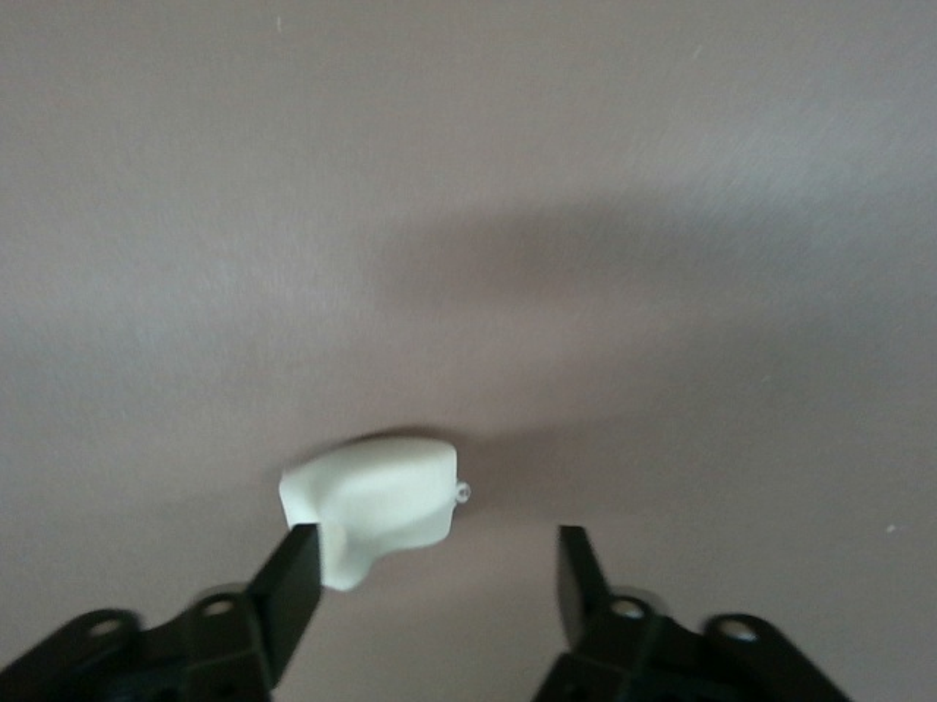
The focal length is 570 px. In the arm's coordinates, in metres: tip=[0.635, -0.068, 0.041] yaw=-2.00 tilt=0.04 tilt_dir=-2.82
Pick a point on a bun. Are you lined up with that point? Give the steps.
Bun: at (372, 505)
Spot straight below the gripper: (440, 530)
Error right in the image ≈ -0.021 m
Error up in the image ≈ 0.012 m
Image right, in the arm's axes = (cos(yaw), sin(yaw)) = (cos(-2.00), sin(-2.00)) = (-0.416, -0.909)
Image up, in the arm's axes = (-sin(yaw), cos(yaw)) = (0.909, -0.416)
Move = error right × image right + error up × image up = -0.021 × (-0.416, -0.909) + 0.012 × (0.909, -0.416) = (0.020, 0.014) m
New position = tip + move = (0.635, -0.068) + (0.020, 0.014) = (0.655, -0.054) m
Distance to move = √(0.020² + 0.014²) = 0.024 m
Lined up (within 0.02 m)? 0.024 ≥ 0.02, so no
